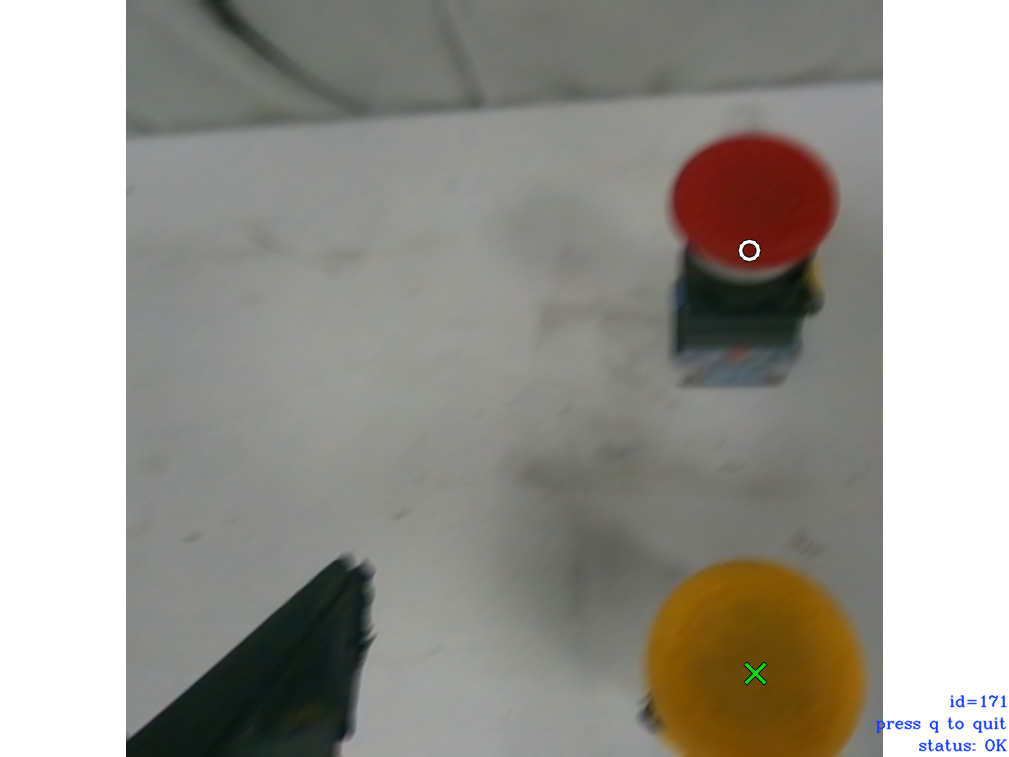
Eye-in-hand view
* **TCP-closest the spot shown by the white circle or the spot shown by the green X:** The spot shown by the green X.
